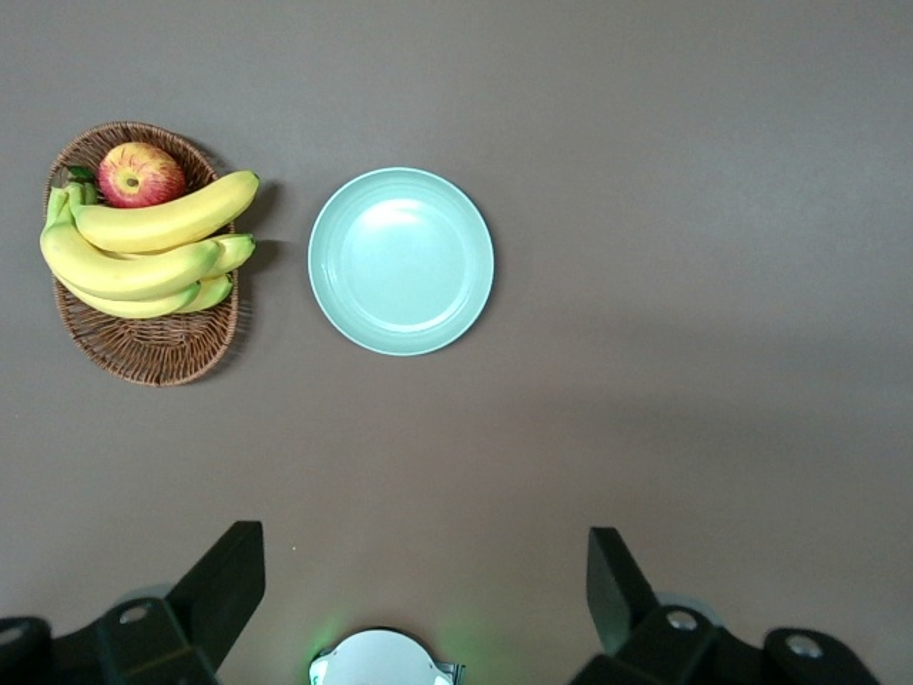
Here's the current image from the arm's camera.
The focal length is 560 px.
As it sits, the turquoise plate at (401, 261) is 2 cm tall.
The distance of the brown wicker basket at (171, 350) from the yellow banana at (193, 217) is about 18 cm.
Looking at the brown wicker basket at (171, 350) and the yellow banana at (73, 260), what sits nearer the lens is the yellow banana.
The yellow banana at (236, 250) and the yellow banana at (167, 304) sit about 9 cm from each other.
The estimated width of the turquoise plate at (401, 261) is 20 cm.
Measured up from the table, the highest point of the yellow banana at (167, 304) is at 9 cm.
